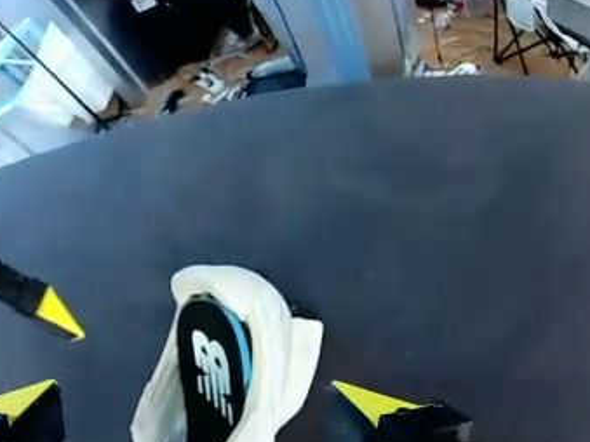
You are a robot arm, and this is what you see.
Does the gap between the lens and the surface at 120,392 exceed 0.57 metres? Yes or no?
No
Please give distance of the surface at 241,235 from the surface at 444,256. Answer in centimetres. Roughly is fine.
19 centimetres
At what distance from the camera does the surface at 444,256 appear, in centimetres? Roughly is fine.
29 centimetres
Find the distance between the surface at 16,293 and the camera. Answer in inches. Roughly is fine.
7 inches
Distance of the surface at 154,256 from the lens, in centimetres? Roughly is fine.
37 centimetres
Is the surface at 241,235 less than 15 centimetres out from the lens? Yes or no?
No
